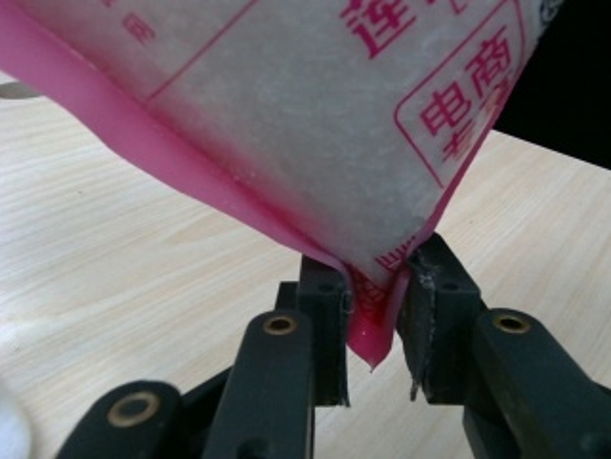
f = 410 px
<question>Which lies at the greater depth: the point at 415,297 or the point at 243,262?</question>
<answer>the point at 243,262</answer>
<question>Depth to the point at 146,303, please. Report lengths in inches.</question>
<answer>6.6 inches</answer>
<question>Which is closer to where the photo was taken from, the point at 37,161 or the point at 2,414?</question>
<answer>the point at 2,414</answer>
